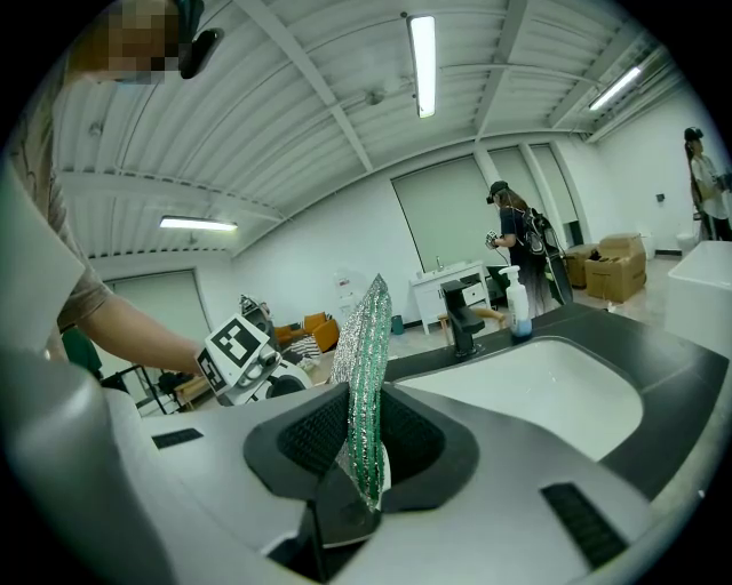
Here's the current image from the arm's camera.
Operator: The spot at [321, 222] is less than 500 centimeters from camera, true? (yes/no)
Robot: Yes
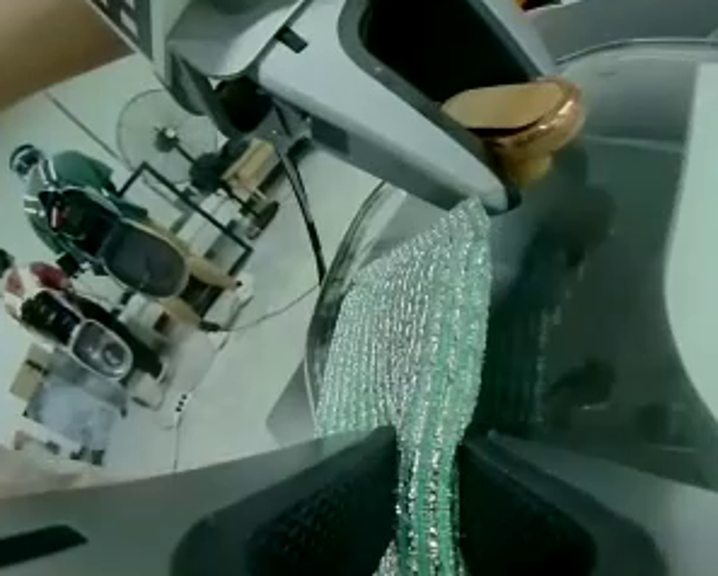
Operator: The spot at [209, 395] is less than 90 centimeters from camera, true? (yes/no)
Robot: No
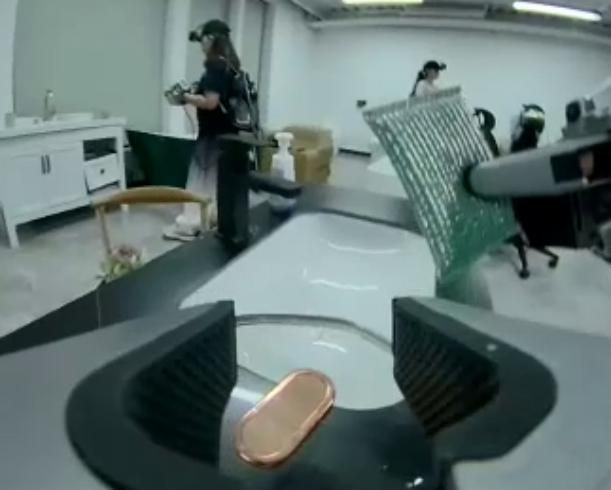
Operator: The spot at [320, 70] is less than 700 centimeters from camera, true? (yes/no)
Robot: Yes
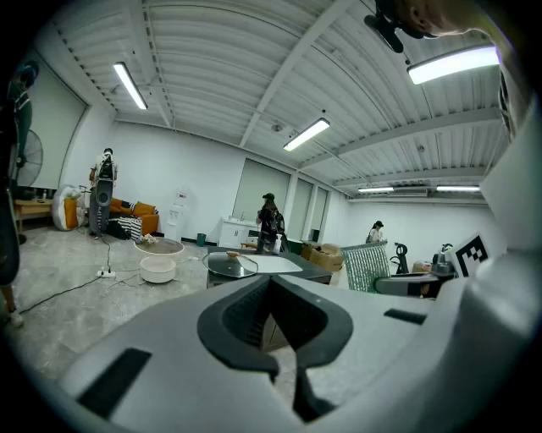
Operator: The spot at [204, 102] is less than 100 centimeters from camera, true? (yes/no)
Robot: No
